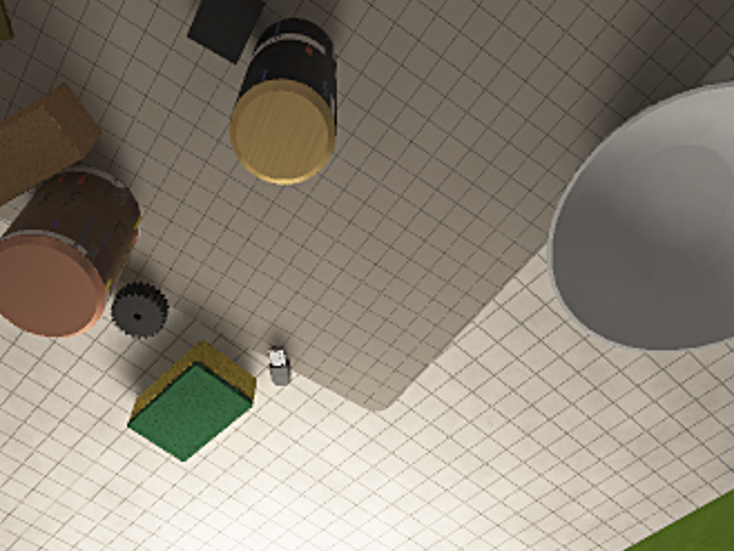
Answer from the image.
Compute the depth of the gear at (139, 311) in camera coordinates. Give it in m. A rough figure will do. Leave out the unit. 0.55
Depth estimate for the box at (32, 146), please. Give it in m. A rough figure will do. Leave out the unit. 0.46
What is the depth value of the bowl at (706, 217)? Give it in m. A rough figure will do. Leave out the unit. 0.55
